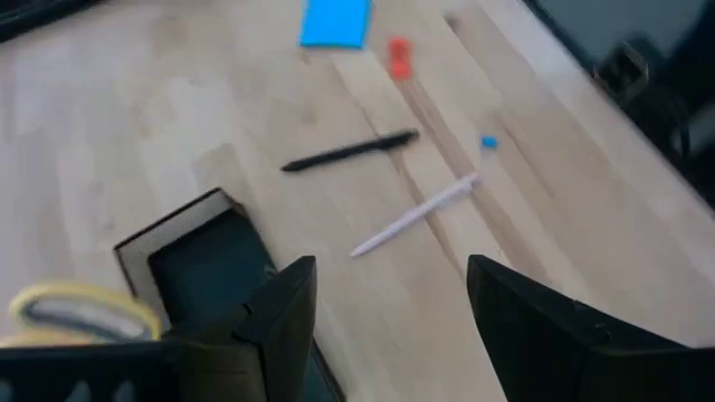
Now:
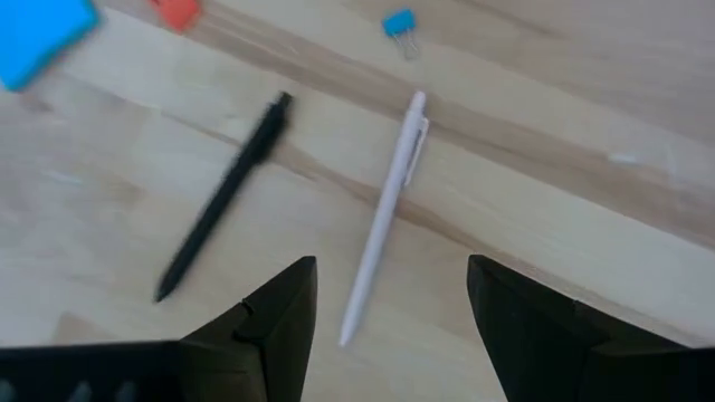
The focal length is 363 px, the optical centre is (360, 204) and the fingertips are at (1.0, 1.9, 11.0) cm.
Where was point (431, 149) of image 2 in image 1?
[463, 201]
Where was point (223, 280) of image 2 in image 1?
[319, 190]
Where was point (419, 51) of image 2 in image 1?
[488, 158]
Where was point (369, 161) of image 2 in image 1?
[430, 185]
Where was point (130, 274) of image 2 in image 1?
[278, 150]
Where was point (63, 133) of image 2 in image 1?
[305, 76]
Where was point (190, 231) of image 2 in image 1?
[320, 154]
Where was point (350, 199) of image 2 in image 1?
[407, 193]
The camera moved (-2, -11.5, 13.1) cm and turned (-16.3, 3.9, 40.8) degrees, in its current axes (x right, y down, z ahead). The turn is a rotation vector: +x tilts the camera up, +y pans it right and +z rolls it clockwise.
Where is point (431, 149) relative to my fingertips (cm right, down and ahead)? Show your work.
Same point in image 1: (463, 201)
Lens distortion: small
With the camera's turn undone = (463, 201) rotated by (16.3, -3.9, -40.8) degrees = (380, 41)
Parallax in y = 41 − 149 = -108 px
Pixels from centre = 41 − 204 = -163 px
Depth = (focal length × move down − pixels from centre × move ahead) ÷ parallax = (363 × (-11.5) − (-163) × 13.1) ÷ (-108) = (-4174.5 − (-2135.3)) ÷ (-108) = -2039.2 ÷ (-108) = 18.9 cm
Right of the camera = (x − centre x) × depth ÷ focal length = (431 − 360) × 18.9 ÷ 363 = 3.7 cm
Down from the camera = (y − centre y) × depth ÷ focal length = (149 − 204) × 18.9 ÷ 363 = -2.9 cm
From the fingertips = (right, down, depth) − fingertips = (3.7, -2.9, 18.9) − (1.0, 1.9, 11.0) = (2.7, -4.8, 7.9) cm
Between the fingers? no
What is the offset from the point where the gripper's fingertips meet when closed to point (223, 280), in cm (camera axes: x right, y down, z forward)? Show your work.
Same point in image 1: (319, 190)
Lens distortion: small
With the camera's turn undone = (319, 190) rotated by (16.3, -3.9, -40.8) degrees = (258, 132)
Parallax in y = 132 − 280 = -148 px
Pixels from centre = 132 − 204 = -72 px
Depth = (focal length × move down − pixels from centre × move ahead) ÷ parallax = (363 × (-11.5) − (-72) × 13.1) ÷ (-148) = (-4174.5 − (-943.2)) ÷ (-148) = -3231.3 ÷ (-148) = 21.8 cm
Right of the camera = (x − centre x) × depth ÷ focal length = (223 − 360) × 21.8 ÷ 363 = -8.2 cm
Down from the camera = (y − centre y) × depth ÷ focal length = (280 − 204) × 21.8 ÷ 363 = 4.6 cm
From the fingertips = (right, down, depth) − fingertips = (-8.2, 4.6, 21.8) − (1.0, 1.9, 11.0) = (-9.2, 2.7, 10.8) cm
Between the fingers? no
